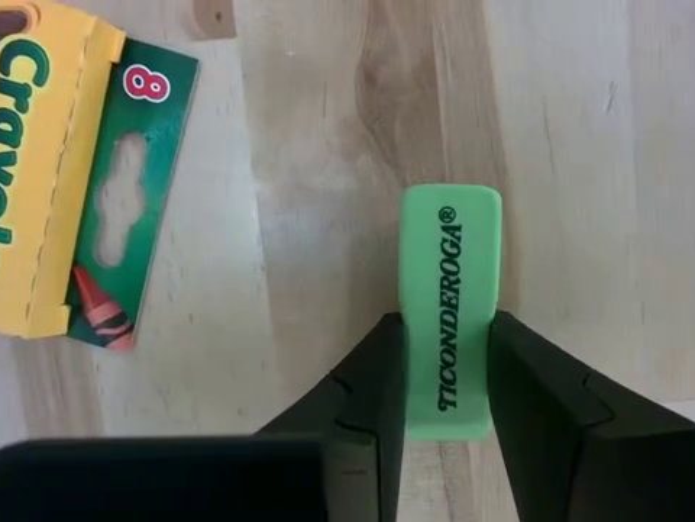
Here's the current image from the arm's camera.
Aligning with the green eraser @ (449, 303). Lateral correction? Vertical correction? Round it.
0.00m left, then 0.01m up.
